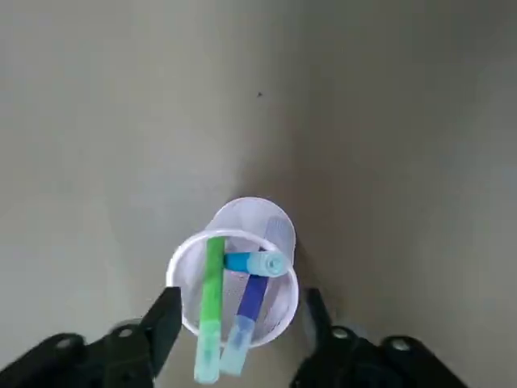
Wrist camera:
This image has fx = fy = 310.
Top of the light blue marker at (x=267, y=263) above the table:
102 millimetres
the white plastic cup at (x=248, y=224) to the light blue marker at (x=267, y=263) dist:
37 millimetres
